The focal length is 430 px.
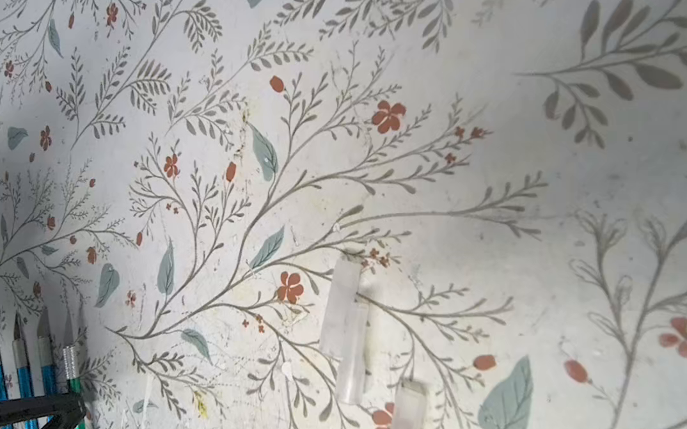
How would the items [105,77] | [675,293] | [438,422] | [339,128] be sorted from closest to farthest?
1. [675,293]
2. [438,422]
3. [339,128]
4. [105,77]

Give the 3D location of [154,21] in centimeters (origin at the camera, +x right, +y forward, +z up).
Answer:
(-11.7, 26.4, 11.1)

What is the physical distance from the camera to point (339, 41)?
0.20 metres

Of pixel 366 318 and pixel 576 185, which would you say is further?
pixel 366 318

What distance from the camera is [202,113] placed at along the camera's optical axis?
0.24m

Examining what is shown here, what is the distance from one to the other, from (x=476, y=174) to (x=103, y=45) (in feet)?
0.85

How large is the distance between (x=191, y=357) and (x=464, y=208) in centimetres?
17.3

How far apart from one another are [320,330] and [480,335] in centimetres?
7.4

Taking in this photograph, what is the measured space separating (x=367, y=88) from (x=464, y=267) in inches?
3.34

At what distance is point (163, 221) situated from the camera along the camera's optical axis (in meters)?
0.26

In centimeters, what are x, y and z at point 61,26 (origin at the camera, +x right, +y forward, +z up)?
(-20.9, 31.2, 12.9)

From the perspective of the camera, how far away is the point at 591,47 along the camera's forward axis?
157 millimetres

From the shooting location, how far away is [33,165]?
32.7cm

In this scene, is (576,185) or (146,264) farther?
(146,264)

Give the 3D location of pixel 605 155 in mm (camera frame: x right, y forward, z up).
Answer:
(90, 154, 19)

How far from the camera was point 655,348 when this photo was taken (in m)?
0.15

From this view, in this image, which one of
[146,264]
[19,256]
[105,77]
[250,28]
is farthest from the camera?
[19,256]

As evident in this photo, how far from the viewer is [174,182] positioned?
25.3 cm

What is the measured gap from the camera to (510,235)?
16.7 cm

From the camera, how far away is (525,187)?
0.543 feet

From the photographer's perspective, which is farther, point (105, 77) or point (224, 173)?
point (105, 77)

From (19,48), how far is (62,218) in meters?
0.14

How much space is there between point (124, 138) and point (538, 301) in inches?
10.02
